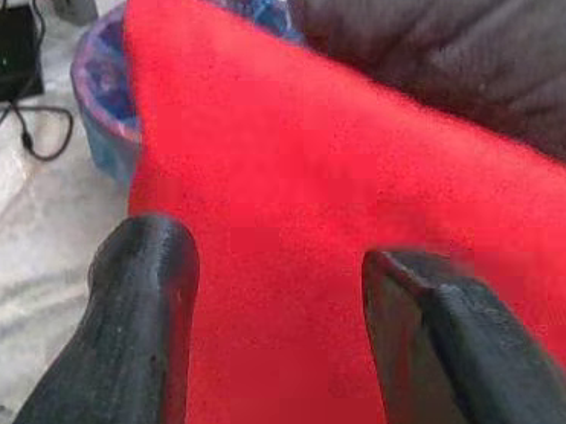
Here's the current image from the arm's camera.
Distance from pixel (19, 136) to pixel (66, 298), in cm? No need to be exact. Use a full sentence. The distance separating pixel (66, 298) and pixel (19, 136) is roughly 29 cm.
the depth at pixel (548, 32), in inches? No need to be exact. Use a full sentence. From the lens, pixel (548, 32) is about 10 in away.
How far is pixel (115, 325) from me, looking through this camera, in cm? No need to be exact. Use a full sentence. Pixel (115, 325) appears at a camera distance of 7 cm.
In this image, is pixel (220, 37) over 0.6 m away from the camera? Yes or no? no
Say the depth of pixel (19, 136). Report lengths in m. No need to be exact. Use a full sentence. The depth of pixel (19, 136) is 0.90 m.
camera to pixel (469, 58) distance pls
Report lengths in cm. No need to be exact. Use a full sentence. The depth of pixel (469, 58) is 26 cm.
